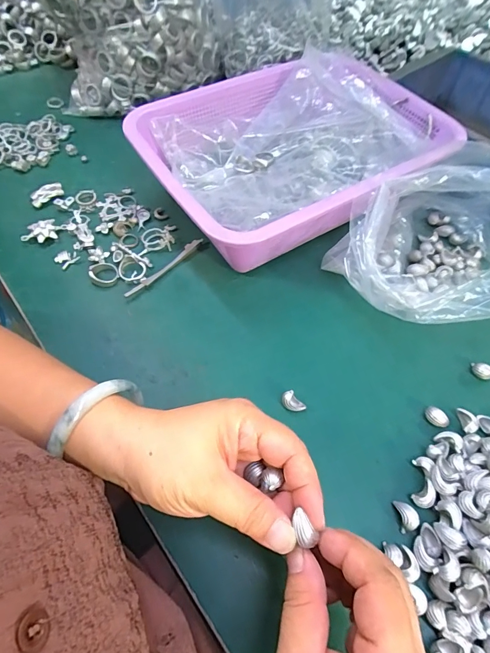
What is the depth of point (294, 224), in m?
0.36
